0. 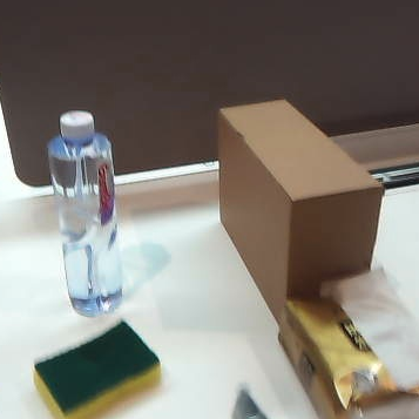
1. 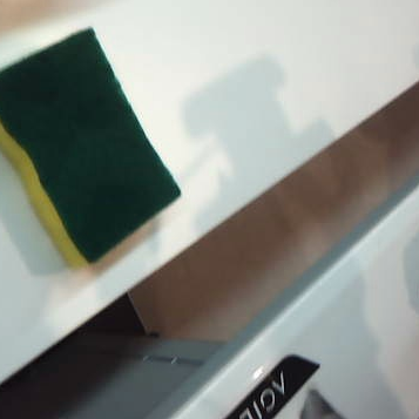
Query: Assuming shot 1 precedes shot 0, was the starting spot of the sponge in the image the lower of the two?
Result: no
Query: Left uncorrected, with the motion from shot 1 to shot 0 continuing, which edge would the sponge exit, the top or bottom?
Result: bottom
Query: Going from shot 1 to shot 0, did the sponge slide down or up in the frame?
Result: down
